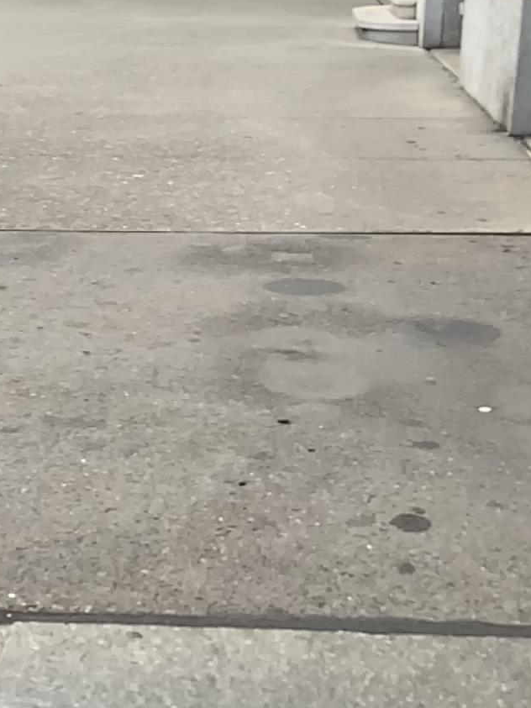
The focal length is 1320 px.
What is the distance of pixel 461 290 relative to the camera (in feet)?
9.80

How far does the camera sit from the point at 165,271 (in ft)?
10.4

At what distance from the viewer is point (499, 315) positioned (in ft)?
9.03

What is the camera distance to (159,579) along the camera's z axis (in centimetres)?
151

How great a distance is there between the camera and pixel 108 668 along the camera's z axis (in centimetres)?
132

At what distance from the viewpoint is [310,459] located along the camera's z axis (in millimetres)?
1883

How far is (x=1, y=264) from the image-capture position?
3.25m

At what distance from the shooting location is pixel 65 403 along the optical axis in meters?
2.12

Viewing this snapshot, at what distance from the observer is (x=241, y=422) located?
80.4 inches
